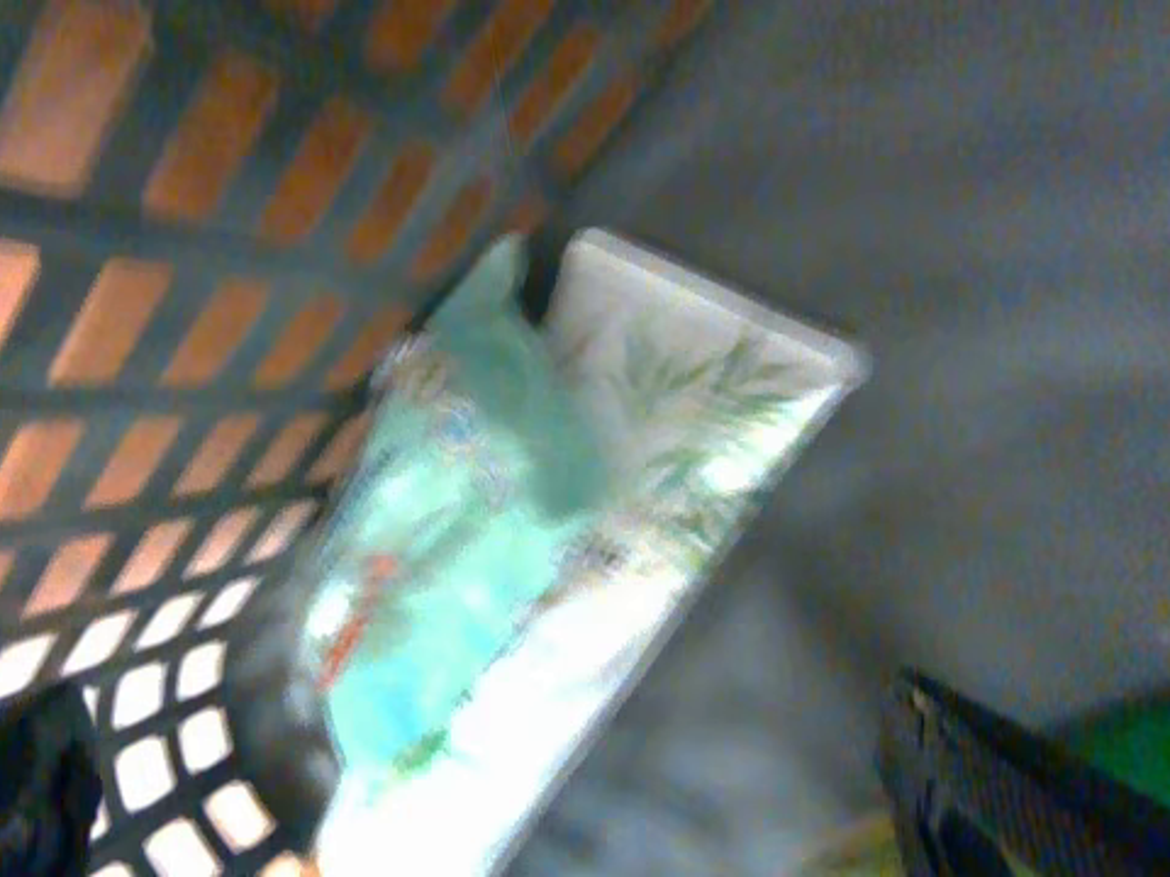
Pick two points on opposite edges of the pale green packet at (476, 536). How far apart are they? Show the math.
True size ≈ 5.3 cm
Edge pixels: (359, 466), (551, 581)
Apparent size = √((551 - 359)² + (581 - 466)²) = 224 px
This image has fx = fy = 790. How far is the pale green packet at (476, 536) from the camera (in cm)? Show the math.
Distance = focal length × true size / apparent size = 790 × 5.3 / 224 = 18.7 cm
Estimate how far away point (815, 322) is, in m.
0.188
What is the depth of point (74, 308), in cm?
12.4
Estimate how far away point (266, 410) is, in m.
0.183
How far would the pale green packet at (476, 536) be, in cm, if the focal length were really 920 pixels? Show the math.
Distance = focal length × true size / apparent size = 920 × 5.3 / 224 = 21.8 cm
